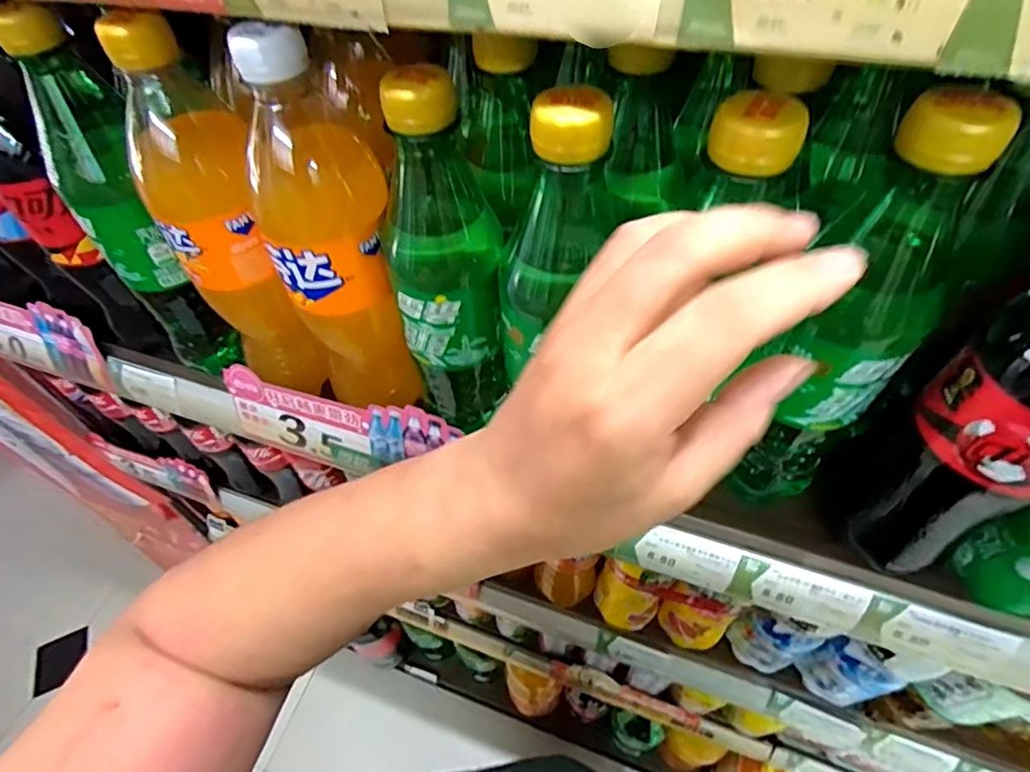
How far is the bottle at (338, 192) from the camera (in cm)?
31.4
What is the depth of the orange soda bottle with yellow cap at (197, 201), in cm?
32.0
